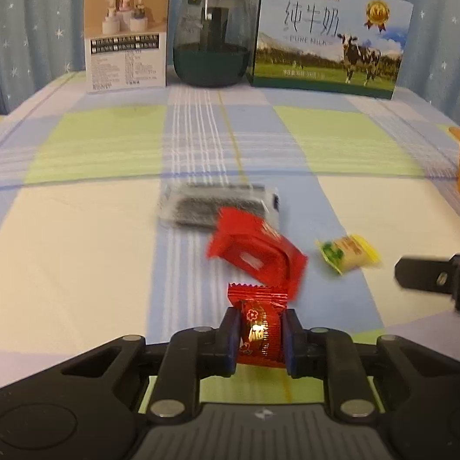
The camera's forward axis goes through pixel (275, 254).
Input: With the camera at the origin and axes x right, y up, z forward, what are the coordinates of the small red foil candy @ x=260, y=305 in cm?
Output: (-0.1, -3.3, 15.5)
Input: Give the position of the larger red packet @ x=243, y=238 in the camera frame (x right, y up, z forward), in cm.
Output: (-1.2, -0.1, 19.9)
